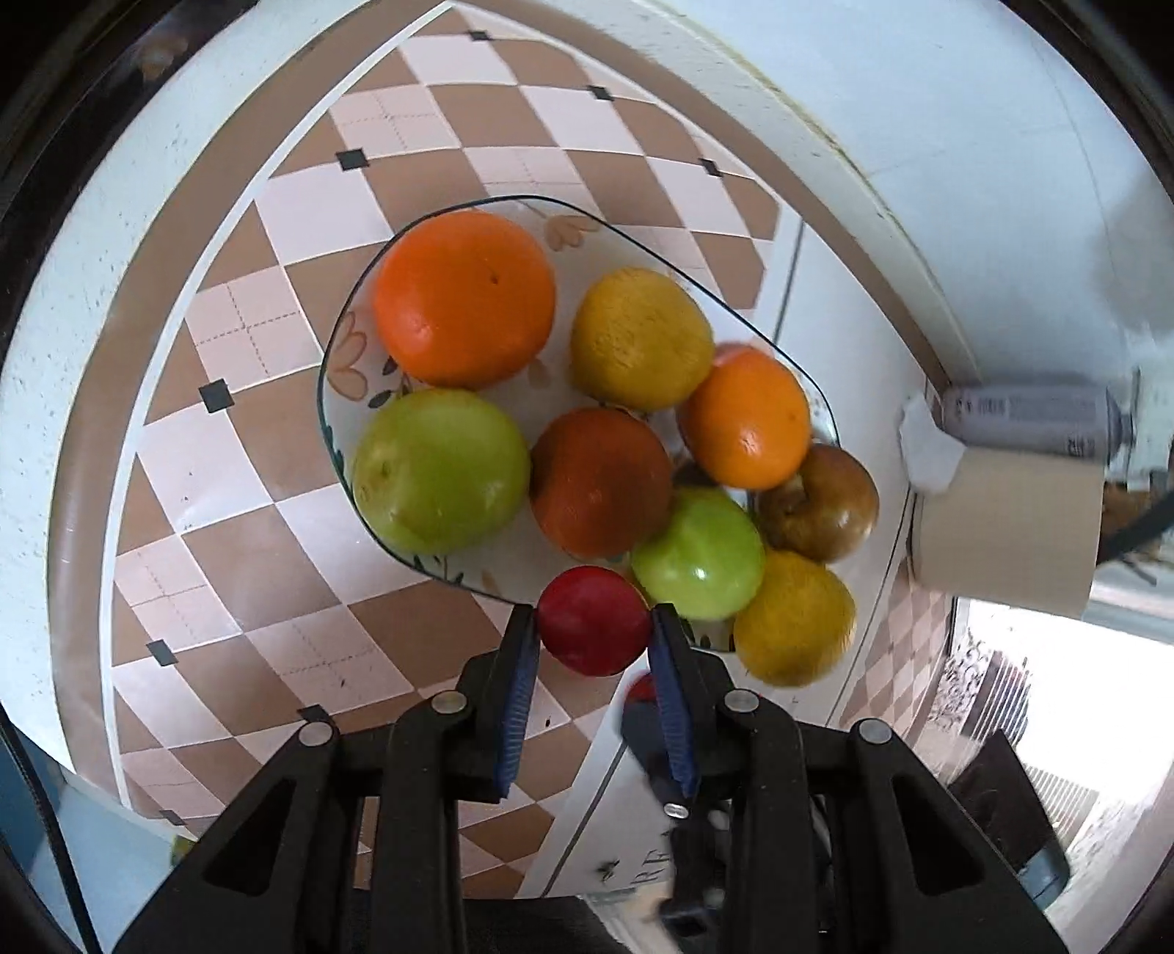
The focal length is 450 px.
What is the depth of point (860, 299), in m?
0.29
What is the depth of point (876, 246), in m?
0.28
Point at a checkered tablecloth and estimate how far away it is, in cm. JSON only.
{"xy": [243, 529], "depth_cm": 14.3}
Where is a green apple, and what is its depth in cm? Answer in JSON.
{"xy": [698, 555], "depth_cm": 17.1}
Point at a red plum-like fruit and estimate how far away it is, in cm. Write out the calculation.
Pixel: (593, 621)
Edge pixels: (554, 578), (631, 663)
Apparent size = sqrt((631 - 554)^2 + (663 - 578)^2) = 115 px
Actual size ≈ 3.1 cm
Distance from the camera = focal length * actual size / apparent size = 450 * 3.1 / 115 = 12.1 cm
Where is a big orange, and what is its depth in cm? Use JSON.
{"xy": [464, 298], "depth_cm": 11.9}
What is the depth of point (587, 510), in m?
0.14
